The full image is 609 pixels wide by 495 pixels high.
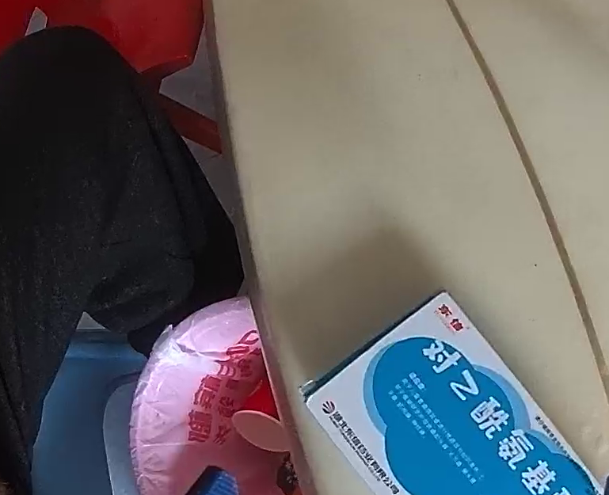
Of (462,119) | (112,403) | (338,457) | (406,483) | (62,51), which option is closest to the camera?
(406,483)

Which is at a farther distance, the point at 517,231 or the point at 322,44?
the point at 322,44

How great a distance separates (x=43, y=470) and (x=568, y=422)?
0.496 m

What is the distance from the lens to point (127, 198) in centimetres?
36.6

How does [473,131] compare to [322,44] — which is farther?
[322,44]

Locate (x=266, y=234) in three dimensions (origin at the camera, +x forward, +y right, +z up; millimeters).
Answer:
(203, -16, 5)

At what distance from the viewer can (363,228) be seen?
19.1cm

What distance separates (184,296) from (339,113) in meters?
0.313

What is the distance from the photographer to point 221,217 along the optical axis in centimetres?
56.0

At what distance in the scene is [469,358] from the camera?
5.71 inches

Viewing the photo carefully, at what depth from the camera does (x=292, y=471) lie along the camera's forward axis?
524 mm

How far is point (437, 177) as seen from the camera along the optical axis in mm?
188

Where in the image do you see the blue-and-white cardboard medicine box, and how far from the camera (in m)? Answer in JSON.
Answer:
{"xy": [466, 467], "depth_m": 0.133}

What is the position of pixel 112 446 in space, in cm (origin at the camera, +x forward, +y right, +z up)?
(51.1, -23.8, -21.7)

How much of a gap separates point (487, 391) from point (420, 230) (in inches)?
2.71

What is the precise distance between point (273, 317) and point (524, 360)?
9.8 cm

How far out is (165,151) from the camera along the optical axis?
43.7 centimetres

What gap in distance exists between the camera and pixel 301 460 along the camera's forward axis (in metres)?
0.181
